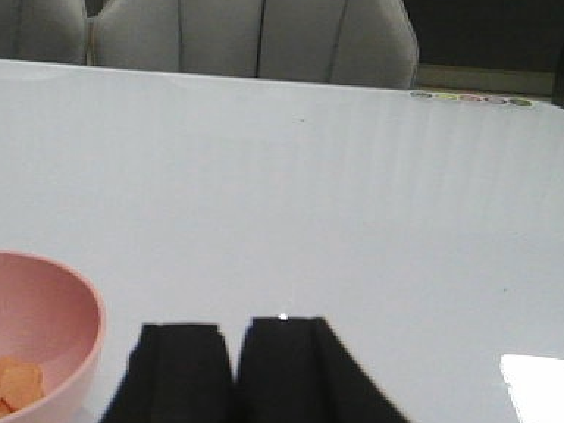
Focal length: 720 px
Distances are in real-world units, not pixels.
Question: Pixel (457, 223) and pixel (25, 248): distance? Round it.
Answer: About 33 cm.

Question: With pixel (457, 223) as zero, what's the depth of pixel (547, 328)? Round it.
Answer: About -11 cm.

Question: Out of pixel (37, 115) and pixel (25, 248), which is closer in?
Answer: Pixel (25, 248).

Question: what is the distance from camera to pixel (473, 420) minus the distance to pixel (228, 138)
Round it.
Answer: About -31 cm.

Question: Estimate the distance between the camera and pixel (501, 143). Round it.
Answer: About 74 cm.

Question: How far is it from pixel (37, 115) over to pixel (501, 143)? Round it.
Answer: About 46 cm.

